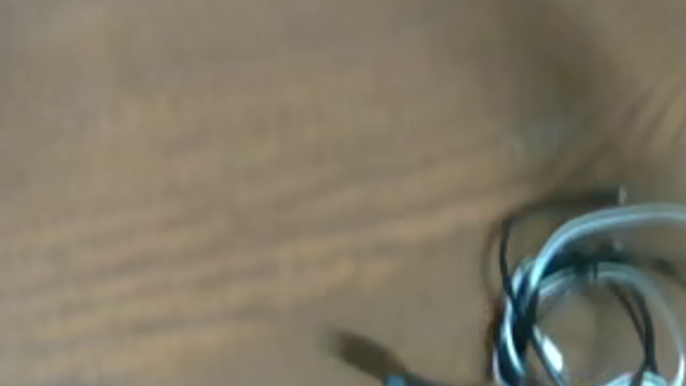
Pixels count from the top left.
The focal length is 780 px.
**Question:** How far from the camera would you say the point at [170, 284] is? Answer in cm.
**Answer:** The point at [170, 284] sits about 36.1 centimeters away.

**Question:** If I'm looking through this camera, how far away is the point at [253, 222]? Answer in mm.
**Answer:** Close to 392 millimeters.

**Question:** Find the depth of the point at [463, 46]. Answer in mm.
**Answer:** Depth: 505 millimeters.

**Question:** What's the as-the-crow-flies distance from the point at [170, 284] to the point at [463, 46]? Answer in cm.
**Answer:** Straight line: 25.4 centimeters.

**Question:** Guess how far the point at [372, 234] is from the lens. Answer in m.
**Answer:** Close to 0.428 meters.

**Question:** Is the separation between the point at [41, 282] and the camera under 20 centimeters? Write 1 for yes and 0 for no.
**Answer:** 0

